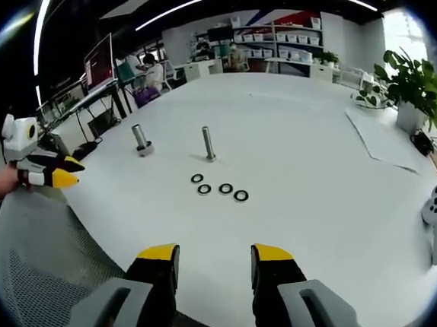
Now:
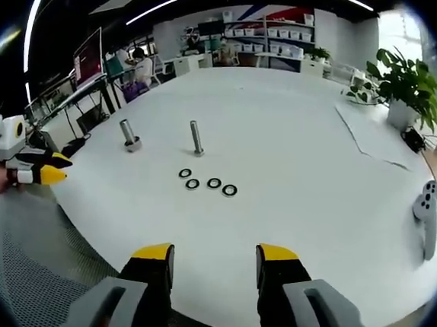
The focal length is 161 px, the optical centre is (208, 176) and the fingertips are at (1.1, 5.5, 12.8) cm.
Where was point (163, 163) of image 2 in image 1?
[174, 168]
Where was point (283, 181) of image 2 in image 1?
[293, 186]
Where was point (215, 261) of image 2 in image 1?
[223, 265]
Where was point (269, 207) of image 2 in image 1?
[279, 213]
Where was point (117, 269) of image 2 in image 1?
[125, 271]
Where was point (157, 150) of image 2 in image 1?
[169, 155]
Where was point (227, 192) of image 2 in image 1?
[238, 197]
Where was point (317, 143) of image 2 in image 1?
[328, 148]
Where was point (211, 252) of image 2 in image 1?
[219, 256]
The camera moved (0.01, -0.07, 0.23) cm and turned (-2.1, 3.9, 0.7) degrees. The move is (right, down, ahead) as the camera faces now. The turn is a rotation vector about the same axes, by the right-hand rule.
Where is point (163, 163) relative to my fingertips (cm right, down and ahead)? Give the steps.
Match in image 1: (174, 168)
Lens distortion: small
Without the rotation = (174, 168) rotated by (2.1, -3.9, -0.7) degrees = (162, 162)
Shift in x = 162 - 163 = -1 px, too small to triangulate
Estimated depth: about 27.0 cm
Right of the camera: about -7.7 cm
Down from the camera: about -2.3 cm
Offset = (right, down, depth) - fingertips = (-7.7, -2.3, 27.0) - (1.1, 5.5, 12.8) = (-8.8, -7.8, 14.2) cm
Between the fingers? no
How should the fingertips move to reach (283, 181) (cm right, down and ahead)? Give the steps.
Match in image 1: (293, 186)
Lens distortion: too large to triangulate
Estimated depth: about 20.6 cm
Right of the camera: about 10.4 cm
Down from the camera: about 0.7 cm
Offset = (right, down, depth) - fingertips = (10.4, 0.7, 20.6) - (1.1, 5.5, 12.8) = (9.3, -4.8, 7.8) cm
Between the fingers? no
